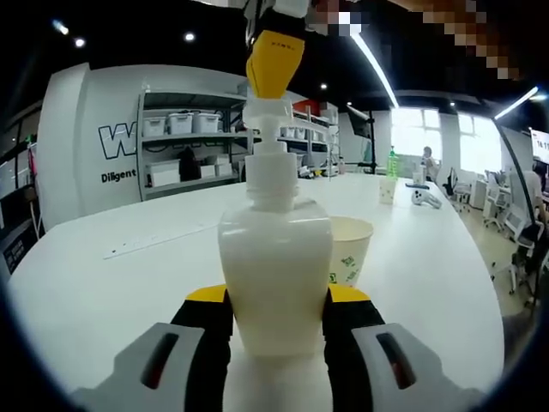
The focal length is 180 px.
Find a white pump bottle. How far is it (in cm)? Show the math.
Pixel: (275, 240)
Edges: (219, 227), (330, 227)
Apparent size = 330 - 219 = 111 px
Physical size ≈ 5.5 cm
Depth = focal length * physical size / apparent size = 180 * 5.5 / 111 = 8.9 cm
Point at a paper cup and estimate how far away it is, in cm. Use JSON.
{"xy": [352, 232], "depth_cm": 19.4}
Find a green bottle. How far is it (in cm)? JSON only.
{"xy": [393, 159], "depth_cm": 112.2}
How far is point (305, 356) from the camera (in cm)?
11.4
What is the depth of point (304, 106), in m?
3.947
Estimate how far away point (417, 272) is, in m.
0.205
